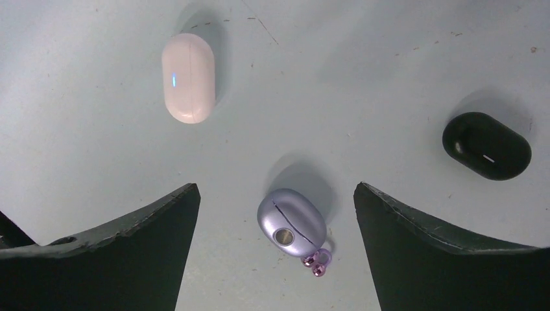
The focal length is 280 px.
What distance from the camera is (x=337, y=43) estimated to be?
0.708 ft

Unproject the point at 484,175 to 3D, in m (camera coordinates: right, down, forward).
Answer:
(0.163, 0.015, 0.217)

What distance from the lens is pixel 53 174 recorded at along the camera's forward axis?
0.26 metres

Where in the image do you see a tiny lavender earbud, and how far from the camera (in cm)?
(316, 261), 25.6 cm

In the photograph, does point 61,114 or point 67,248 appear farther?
point 61,114

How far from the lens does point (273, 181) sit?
0.25 m

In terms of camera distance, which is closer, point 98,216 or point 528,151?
point 528,151

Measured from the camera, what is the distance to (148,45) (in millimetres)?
226

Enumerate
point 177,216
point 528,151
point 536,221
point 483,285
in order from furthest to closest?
point 536,221
point 528,151
point 177,216
point 483,285

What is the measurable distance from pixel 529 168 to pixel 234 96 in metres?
0.25

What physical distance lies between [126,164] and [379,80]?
0.757 feet

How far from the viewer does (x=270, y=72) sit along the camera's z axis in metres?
0.23

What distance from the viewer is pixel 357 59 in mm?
218

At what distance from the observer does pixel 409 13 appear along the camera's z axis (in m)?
0.21

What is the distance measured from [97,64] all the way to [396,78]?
0.25 meters

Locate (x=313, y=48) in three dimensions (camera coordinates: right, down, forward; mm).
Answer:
(28, -85, 218)

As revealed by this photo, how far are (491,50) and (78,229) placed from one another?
0.40 meters

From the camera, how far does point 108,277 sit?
0.228 ft
